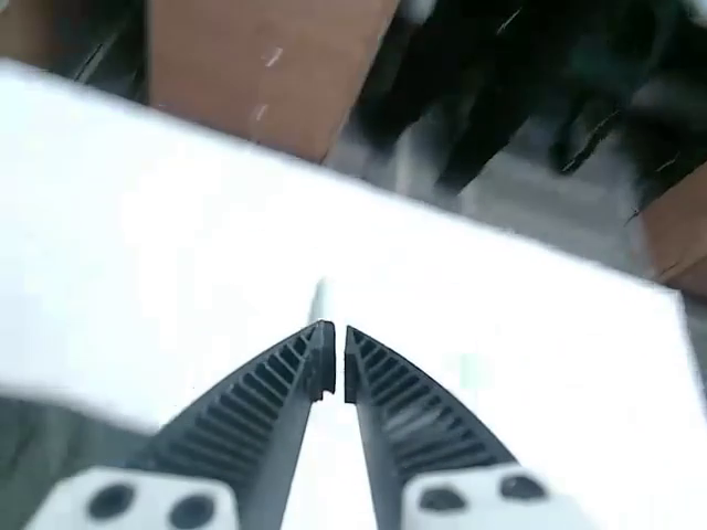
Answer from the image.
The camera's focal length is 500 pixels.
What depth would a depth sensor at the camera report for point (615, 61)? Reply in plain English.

Maybe 163.3 cm.

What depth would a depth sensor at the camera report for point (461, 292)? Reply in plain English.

Maybe 48.7 cm.

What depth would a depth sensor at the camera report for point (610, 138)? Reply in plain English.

Maybe 218.5 cm.

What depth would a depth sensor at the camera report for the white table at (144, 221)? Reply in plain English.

Maybe 41.9 cm.

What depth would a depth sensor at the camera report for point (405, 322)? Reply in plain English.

Maybe 44.7 cm.

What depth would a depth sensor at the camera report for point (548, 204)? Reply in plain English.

Maybe 182.4 cm.

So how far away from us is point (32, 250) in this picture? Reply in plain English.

Its depth is about 37.7 cm.

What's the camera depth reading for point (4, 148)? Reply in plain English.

Its depth is about 41.3 cm.

